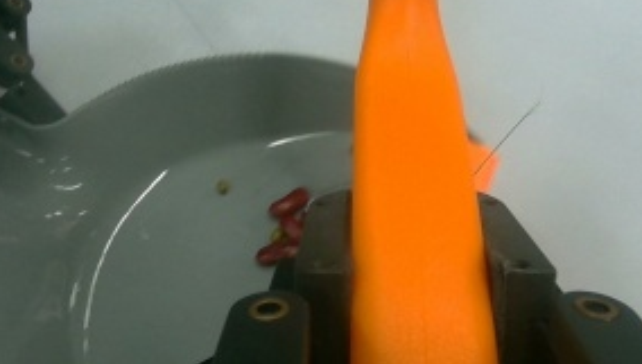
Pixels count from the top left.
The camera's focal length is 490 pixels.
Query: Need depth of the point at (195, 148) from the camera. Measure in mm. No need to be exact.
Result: ~225 millimetres
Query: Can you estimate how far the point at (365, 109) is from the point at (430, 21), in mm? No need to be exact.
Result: ~34 millimetres
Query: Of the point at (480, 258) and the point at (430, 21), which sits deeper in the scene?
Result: The point at (430, 21)
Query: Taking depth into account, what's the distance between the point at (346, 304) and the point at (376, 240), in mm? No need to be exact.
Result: ~13 millimetres
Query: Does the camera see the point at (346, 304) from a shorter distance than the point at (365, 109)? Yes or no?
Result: Yes
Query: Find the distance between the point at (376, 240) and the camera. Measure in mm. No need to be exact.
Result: ~85 millimetres
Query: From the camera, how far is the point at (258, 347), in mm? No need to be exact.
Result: ~63 millimetres
